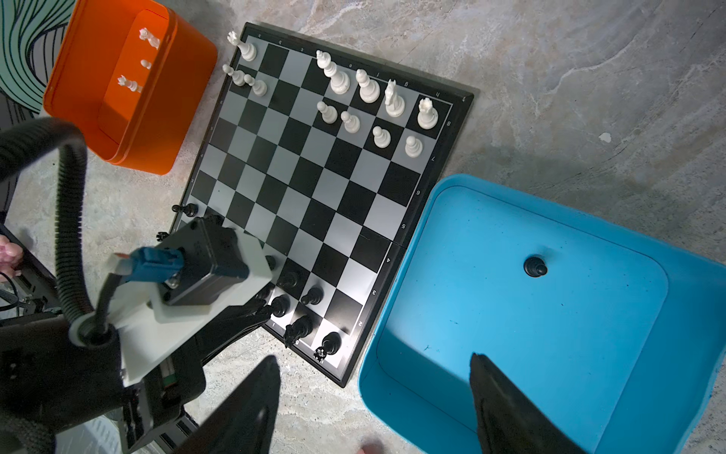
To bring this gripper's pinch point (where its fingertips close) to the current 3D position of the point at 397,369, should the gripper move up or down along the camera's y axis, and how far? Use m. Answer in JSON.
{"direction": "down", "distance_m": 0.080}

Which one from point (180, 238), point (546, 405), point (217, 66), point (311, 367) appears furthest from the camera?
point (217, 66)

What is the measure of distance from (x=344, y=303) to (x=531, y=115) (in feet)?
0.765

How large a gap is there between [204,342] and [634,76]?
37.2cm

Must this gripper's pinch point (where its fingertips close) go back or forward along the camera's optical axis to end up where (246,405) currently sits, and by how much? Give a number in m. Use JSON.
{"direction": "back", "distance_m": 0.024}

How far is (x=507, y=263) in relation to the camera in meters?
0.221

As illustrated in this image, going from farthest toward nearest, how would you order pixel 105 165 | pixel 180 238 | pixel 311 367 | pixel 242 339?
pixel 105 165 > pixel 242 339 > pixel 311 367 > pixel 180 238

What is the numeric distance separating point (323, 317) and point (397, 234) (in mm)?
107

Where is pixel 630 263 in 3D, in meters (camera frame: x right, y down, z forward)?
(0.198, 0.029, 0.197)

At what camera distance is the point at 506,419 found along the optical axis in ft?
0.225

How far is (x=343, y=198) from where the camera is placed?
0.832 feet

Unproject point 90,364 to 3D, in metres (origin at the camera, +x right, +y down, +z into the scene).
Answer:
(-0.144, 0.067, 0.130)

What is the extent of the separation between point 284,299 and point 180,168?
0.768 ft

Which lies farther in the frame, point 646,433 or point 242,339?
point 242,339

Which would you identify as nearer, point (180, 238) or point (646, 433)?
point (180, 238)

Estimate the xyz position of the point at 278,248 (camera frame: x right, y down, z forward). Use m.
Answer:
(-0.101, 0.026, 0.273)

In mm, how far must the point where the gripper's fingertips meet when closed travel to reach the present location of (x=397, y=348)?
163

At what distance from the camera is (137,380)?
0.453 ft

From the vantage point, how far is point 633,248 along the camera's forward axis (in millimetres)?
193

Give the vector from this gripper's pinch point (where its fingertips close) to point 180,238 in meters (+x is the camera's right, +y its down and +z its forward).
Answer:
(-0.097, -0.043, 0.035)

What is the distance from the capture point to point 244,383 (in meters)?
0.075

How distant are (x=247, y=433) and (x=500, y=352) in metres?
0.211

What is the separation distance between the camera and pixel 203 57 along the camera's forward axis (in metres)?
0.320

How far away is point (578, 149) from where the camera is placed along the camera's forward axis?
0.699ft

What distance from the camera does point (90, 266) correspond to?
15.23 inches

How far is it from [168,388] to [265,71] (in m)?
0.289

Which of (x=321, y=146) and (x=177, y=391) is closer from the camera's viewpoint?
(x=177, y=391)
